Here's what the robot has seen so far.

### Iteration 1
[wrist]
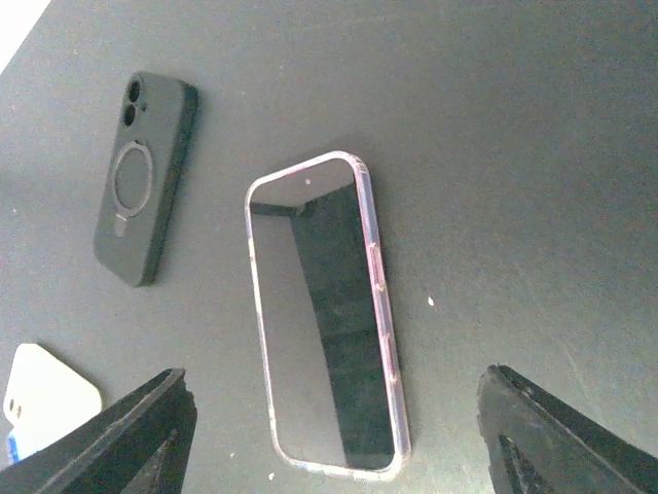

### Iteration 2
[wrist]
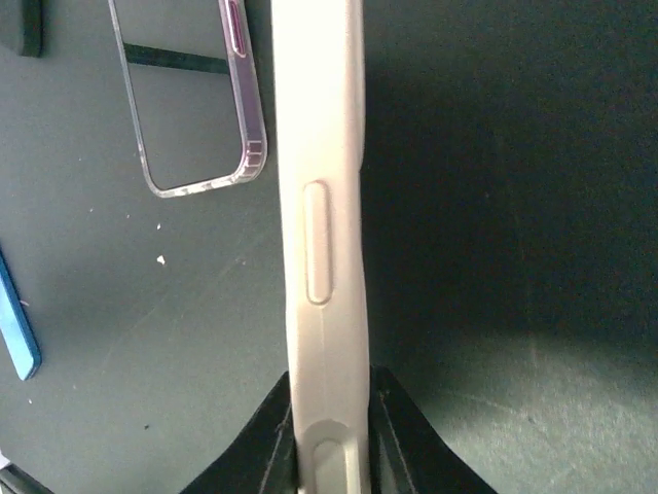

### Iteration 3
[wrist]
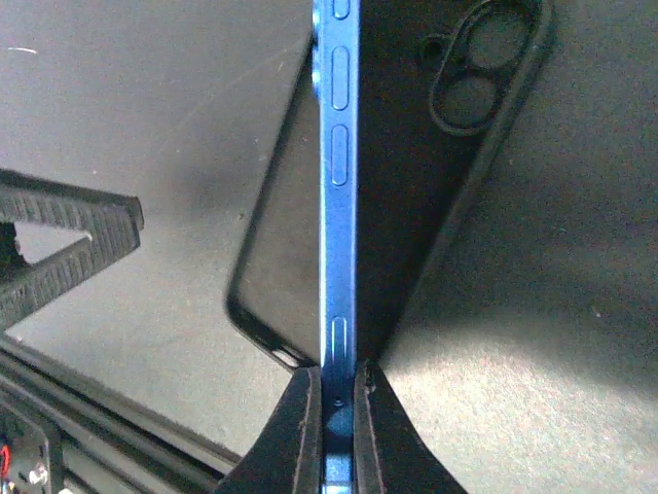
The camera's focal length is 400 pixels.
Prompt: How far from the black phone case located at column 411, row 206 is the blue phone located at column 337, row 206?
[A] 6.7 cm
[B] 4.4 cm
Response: [A] 6.7 cm

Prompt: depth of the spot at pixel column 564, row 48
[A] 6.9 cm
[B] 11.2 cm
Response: [B] 11.2 cm

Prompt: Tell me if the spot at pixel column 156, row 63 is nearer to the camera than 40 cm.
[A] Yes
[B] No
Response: [A] Yes

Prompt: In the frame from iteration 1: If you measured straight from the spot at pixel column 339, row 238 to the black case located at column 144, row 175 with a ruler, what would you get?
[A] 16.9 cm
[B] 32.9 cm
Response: [A] 16.9 cm

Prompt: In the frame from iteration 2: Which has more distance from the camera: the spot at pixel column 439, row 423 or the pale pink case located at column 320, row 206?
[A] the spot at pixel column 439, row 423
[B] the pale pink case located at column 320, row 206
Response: [A] the spot at pixel column 439, row 423

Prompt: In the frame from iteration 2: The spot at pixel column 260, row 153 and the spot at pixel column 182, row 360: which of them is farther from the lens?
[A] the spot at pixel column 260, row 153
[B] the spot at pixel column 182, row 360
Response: [B] the spot at pixel column 182, row 360

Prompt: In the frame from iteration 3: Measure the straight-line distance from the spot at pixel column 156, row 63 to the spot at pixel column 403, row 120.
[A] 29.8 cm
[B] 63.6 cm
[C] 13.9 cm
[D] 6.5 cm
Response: [C] 13.9 cm

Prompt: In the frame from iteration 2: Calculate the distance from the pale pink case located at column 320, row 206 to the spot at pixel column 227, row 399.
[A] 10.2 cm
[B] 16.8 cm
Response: [B] 16.8 cm

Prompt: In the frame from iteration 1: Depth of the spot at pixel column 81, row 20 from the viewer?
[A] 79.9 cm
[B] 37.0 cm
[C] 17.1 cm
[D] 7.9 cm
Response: [B] 37.0 cm

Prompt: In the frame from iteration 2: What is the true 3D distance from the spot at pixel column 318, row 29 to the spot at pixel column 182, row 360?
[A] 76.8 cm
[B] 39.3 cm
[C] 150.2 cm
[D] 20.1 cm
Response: [D] 20.1 cm

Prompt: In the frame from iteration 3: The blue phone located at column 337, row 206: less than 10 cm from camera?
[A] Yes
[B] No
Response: [A] Yes

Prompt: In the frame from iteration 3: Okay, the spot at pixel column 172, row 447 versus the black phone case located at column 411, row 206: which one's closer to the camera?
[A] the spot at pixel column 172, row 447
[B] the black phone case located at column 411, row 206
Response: [B] the black phone case located at column 411, row 206

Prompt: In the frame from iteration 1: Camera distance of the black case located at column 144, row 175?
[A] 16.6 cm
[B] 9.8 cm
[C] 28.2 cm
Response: [C] 28.2 cm

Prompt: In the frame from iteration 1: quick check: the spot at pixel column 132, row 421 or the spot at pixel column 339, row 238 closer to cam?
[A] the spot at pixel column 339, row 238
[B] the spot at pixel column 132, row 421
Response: [B] the spot at pixel column 132, row 421

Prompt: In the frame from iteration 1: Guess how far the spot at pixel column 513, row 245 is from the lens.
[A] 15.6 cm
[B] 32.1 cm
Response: [A] 15.6 cm

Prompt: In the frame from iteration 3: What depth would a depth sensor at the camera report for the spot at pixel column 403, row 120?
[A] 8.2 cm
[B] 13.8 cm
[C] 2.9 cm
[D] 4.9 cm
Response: [B] 13.8 cm

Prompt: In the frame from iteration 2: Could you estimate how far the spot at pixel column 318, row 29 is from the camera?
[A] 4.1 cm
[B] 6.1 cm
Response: [B] 6.1 cm

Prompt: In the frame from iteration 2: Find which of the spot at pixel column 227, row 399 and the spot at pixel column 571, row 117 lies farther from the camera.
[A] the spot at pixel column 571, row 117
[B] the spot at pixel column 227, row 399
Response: [B] the spot at pixel column 227, row 399

